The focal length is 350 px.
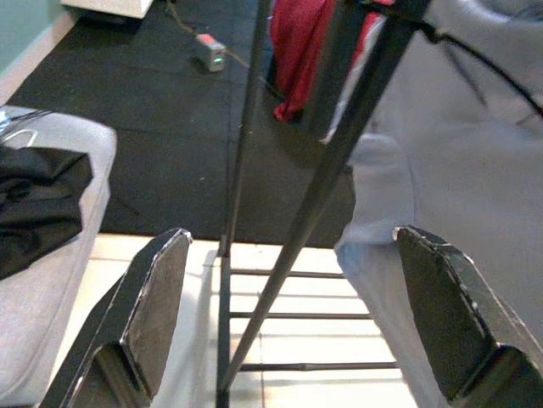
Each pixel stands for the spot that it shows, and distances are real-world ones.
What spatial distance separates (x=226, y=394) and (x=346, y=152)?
602 millimetres

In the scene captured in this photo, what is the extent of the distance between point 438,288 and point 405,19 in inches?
5.76

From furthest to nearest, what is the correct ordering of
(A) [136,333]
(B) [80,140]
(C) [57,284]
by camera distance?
(B) [80,140] > (C) [57,284] > (A) [136,333]

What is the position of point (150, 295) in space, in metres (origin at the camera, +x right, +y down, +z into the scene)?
(-0.027, 0.021, 0.077)

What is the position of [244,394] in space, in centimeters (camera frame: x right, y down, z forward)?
(-6.9, 45.6, 81.5)

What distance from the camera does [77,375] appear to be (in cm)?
6.0

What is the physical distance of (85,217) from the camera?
0.630 m

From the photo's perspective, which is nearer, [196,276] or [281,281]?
[281,281]

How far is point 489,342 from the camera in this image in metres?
0.066

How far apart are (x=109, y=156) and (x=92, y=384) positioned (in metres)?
0.800

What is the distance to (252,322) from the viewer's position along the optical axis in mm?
461

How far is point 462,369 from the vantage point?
0.073m

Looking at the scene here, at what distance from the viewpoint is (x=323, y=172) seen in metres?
0.261

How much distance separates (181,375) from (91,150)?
55.8 centimetres

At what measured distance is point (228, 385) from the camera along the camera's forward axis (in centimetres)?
63.9

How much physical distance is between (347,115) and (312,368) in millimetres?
800

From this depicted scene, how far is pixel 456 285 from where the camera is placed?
0.077m

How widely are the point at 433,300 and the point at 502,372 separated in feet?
0.068

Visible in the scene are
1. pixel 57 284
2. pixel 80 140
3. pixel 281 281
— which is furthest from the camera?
pixel 80 140

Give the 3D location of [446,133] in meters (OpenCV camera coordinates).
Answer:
(0.132, -0.053, 0.263)

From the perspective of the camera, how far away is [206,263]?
1.049 m

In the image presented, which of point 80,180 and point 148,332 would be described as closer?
point 148,332
